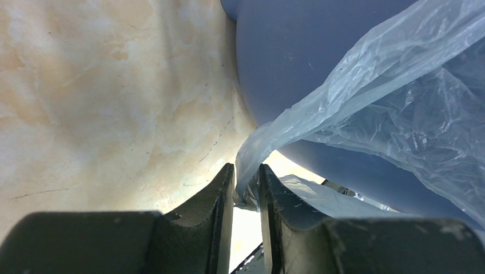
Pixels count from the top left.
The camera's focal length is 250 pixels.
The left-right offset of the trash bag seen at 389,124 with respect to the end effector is 66 mm right.
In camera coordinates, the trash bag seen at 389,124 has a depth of 114 mm.
